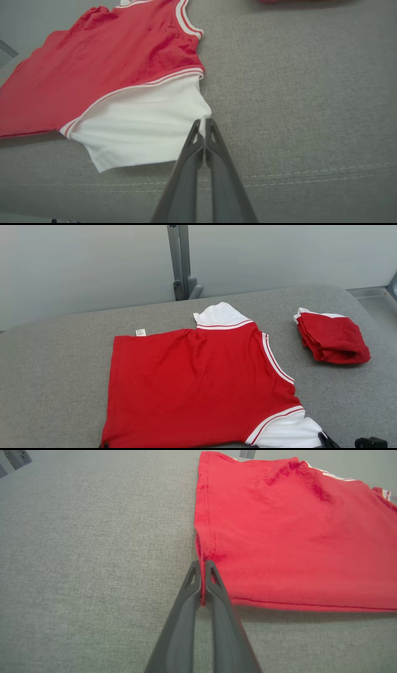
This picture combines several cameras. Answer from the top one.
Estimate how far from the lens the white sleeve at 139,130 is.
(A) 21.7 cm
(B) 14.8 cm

(B)

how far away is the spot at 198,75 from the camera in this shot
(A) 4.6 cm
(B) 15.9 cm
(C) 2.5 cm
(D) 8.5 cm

(B)

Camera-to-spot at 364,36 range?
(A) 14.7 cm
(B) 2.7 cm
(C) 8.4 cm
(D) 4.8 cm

(A)

